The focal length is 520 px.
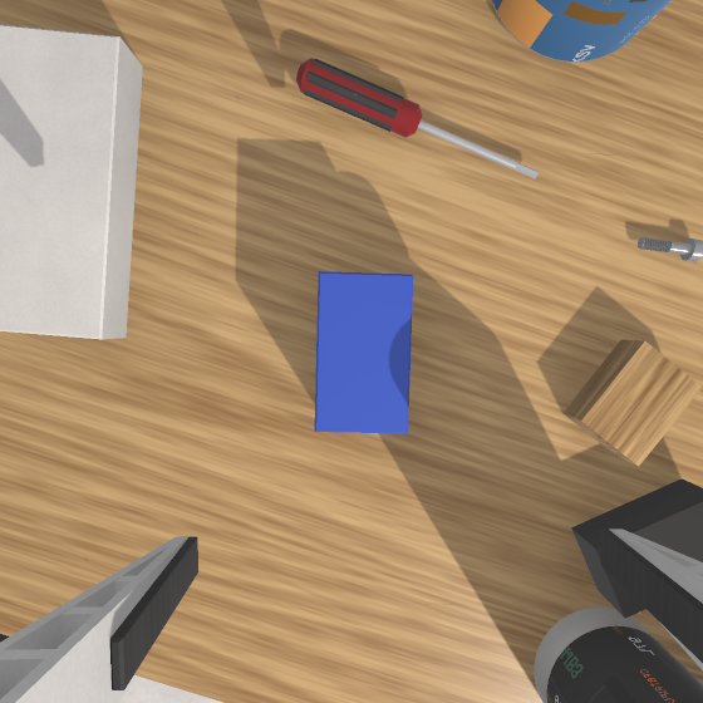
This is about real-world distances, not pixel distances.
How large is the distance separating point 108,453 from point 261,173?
13.9cm

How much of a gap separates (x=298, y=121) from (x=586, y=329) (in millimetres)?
156

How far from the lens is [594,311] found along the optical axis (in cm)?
23.2

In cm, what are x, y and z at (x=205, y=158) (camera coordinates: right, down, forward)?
(-6.3, -8.3, 22.4)

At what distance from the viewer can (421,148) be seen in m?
0.226

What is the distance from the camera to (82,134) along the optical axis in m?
0.198

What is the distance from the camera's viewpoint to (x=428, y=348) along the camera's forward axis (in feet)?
0.758

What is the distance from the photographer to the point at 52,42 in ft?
0.643

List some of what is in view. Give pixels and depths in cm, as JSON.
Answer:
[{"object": "bolt", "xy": [684, 249], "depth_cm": 22.4}, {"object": "box", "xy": [67, 181], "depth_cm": 19.9}, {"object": "screwdriver", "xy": [381, 107], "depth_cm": 21.1}, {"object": "block", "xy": [363, 352], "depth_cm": 18.5}]

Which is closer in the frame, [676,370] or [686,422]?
[676,370]

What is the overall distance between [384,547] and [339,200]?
0.156 m

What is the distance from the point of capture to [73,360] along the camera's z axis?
0.746 ft

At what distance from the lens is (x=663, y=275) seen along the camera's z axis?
9.14 inches

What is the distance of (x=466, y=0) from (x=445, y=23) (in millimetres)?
13

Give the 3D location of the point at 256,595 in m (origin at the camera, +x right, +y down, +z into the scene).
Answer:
(-0.043, 0.110, 0.235)

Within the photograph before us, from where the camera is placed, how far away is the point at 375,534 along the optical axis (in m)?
0.235
